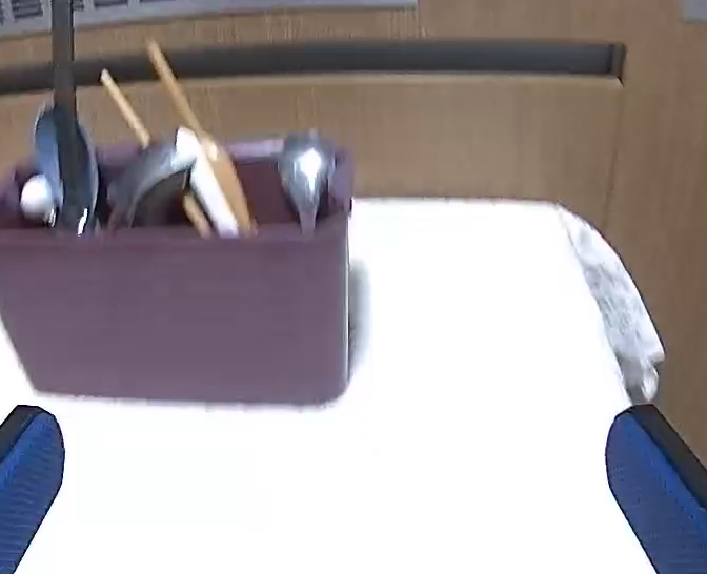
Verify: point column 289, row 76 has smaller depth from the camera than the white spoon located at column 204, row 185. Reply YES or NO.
NO
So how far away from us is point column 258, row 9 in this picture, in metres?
About 0.418 m from the camera.
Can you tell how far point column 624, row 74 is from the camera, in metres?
Roughly 0.423 m from the viewpoint.
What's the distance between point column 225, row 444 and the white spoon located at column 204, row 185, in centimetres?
approx 12.7 cm
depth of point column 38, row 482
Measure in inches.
Estimated at 3.9 in.
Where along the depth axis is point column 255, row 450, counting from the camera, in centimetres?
About 30.2 cm from the camera.
